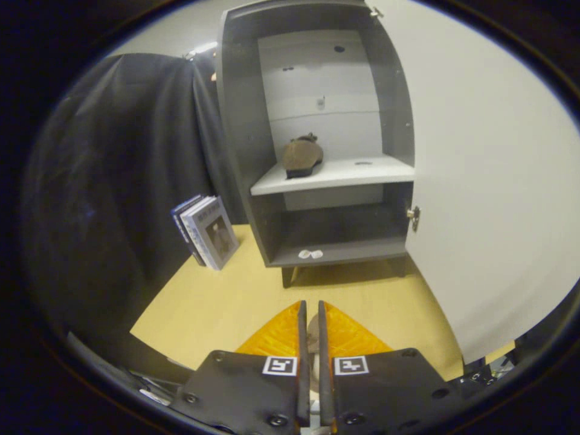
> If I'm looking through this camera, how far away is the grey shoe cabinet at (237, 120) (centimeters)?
~32.8 centimeters
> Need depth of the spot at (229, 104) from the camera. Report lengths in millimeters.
~287 millimeters
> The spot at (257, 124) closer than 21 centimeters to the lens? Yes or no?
no
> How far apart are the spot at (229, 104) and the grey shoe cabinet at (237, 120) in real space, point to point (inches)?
~1.8 inches
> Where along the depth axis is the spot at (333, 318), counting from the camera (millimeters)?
~107 millimeters
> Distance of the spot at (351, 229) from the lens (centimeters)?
~54.8 centimeters
